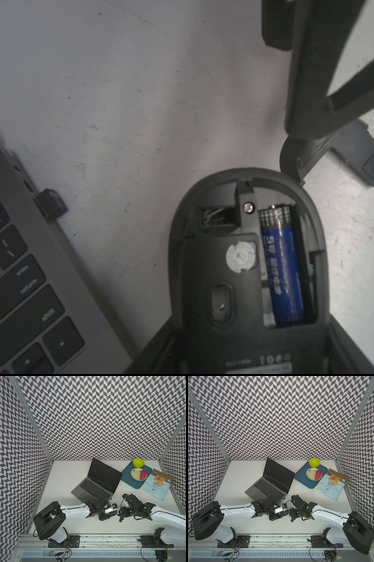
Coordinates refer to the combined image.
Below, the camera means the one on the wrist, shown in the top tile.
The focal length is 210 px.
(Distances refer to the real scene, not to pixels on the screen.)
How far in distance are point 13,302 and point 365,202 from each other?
0.192 meters

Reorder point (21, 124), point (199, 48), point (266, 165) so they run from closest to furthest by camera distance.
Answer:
point (266, 165), point (199, 48), point (21, 124)

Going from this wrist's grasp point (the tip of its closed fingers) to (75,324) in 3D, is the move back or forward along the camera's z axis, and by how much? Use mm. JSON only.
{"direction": "forward", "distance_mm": 28}

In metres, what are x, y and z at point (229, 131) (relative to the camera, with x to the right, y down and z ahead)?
(0.025, -0.030, 0.119)

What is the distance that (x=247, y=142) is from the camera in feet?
0.379

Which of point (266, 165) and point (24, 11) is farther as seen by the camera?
point (24, 11)

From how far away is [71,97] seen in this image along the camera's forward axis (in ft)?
0.488

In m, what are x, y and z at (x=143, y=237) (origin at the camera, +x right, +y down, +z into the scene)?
(-0.022, 0.027, 0.124)

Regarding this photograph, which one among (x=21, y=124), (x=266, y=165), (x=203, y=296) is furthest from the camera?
(x=21, y=124)

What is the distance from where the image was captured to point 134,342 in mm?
117

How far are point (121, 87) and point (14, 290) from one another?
0.119 metres

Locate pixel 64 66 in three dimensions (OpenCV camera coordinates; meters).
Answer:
(-0.073, -0.071, 0.153)

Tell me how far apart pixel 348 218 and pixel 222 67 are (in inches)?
4.29

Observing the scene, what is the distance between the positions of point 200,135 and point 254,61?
53 millimetres

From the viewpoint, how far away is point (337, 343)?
0.060m

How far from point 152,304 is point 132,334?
1.8 centimetres

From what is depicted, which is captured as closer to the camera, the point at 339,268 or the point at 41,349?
the point at 339,268

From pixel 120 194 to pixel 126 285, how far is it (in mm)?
48

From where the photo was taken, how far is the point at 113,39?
14.7cm

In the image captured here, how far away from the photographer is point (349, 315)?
91 millimetres

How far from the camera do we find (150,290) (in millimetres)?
120

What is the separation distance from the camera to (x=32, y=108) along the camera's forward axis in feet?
0.505

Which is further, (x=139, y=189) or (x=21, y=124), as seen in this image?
(x=21, y=124)

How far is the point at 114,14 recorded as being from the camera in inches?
5.89

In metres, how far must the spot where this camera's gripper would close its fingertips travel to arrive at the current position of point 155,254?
0.051

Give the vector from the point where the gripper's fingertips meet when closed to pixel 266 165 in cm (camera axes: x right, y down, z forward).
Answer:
(2.4, -6.5, 2.0)

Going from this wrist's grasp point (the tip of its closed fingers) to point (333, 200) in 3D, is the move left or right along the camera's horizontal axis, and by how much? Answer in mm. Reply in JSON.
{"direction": "right", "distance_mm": 59}
